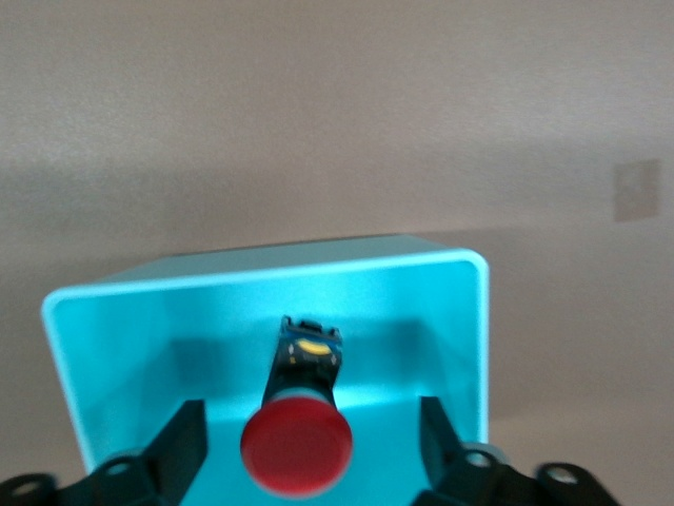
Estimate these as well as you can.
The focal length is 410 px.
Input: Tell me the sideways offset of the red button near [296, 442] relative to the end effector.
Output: Left by 4 mm
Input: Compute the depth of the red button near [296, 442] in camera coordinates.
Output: 133 mm
